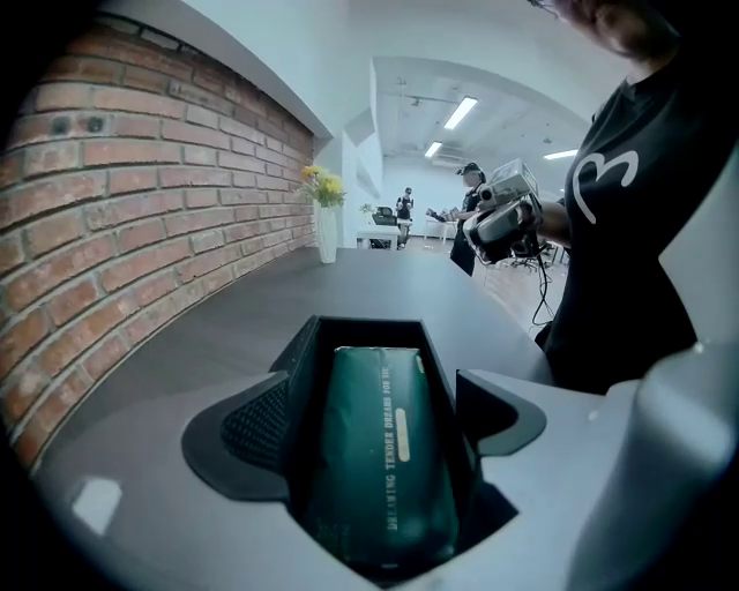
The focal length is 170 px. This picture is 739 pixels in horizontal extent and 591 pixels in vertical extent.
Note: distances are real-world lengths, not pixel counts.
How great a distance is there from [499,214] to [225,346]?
48.4cm

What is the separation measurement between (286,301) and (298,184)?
2.477 feet

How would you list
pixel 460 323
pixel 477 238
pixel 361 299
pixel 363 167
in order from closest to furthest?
1. pixel 477 238
2. pixel 460 323
3. pixel 361 299
4. pixel 363 167

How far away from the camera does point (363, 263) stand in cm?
68.4

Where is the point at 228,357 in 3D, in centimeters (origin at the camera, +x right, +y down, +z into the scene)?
(-22.8, 10.0, 22.1)

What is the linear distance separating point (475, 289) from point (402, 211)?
3920 millimetres

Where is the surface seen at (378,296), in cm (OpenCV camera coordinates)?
(1.6, 0.4, 43.4)

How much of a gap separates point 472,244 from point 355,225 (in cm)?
124.9

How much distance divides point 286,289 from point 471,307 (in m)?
0.48

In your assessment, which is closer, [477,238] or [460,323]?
[477,238]

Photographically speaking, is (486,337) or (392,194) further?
(392,194)

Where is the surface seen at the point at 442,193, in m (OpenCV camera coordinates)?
(2.241, -3.200, 4.811)

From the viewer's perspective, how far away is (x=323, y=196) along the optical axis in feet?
1.83

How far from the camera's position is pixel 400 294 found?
0.45 m

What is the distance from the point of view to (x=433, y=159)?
4437 mm

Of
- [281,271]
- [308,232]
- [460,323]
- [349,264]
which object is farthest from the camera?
[308,232]

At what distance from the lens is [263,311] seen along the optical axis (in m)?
0.35

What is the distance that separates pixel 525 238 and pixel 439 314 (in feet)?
0.73

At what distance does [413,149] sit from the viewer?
4.33 meters

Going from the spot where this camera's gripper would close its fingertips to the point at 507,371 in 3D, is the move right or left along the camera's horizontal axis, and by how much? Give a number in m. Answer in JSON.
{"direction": "right", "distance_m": 0.205}

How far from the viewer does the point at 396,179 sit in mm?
4807

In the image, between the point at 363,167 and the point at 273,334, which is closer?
the point at 273,334

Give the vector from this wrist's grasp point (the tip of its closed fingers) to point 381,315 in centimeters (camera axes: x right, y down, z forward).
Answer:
(1.3, -0.9, 24.7)

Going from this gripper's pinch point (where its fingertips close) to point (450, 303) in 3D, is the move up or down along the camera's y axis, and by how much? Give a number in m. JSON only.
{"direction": "up", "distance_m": 0.032}

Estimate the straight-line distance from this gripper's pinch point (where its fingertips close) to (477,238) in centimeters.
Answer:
21.6

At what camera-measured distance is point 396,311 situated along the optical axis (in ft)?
1.23

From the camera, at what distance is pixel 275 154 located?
22.13 inches
